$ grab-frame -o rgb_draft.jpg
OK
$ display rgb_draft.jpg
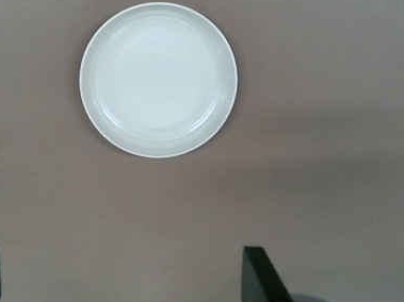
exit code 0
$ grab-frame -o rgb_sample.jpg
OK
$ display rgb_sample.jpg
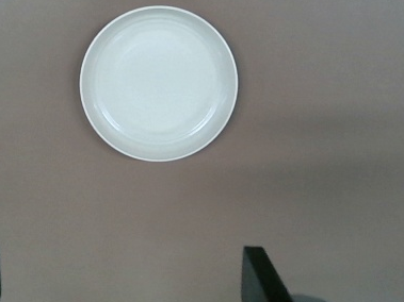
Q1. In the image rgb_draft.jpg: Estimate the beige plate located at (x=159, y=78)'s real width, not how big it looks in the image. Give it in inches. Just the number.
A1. 7.9

